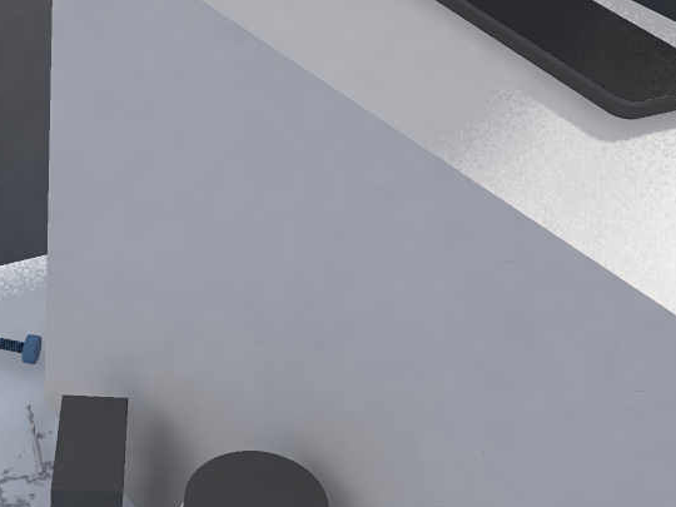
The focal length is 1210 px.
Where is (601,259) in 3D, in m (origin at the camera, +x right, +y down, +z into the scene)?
(0.085, 0.002, 0.394)

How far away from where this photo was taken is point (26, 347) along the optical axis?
0.79 metres

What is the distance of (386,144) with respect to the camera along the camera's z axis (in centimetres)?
45.4

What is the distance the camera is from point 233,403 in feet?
1.94

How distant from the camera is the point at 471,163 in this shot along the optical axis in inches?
17.11

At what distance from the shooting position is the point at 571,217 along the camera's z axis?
1.357 feet

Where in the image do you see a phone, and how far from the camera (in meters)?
(576,39), 0.525 meters

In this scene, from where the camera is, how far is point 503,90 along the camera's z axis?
0.49m

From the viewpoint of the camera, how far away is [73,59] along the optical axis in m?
0.62

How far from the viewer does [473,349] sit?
448 millimetres

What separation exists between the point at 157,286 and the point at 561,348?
0.27m

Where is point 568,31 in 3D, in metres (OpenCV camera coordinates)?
(0.101, -0.097, 0.530)

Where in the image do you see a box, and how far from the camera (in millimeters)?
[88,488], 593 millimeters
